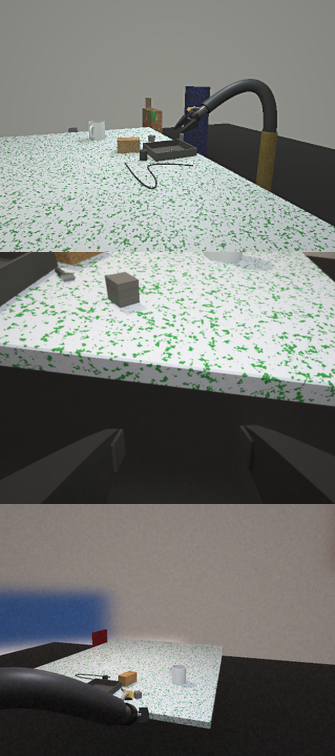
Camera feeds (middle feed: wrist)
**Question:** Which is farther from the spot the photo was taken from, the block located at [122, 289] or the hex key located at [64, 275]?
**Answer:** the hex key

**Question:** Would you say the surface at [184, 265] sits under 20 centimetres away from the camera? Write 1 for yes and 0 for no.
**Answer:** 0

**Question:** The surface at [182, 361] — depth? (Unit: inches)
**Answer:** 8.1 inches

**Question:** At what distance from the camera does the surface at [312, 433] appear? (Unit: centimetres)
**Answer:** 121.1 centimetres

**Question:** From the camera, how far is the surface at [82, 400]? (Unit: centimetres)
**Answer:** 131.6 centimetres

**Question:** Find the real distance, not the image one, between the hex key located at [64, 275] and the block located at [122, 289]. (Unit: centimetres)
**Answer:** 11.0 centimetres

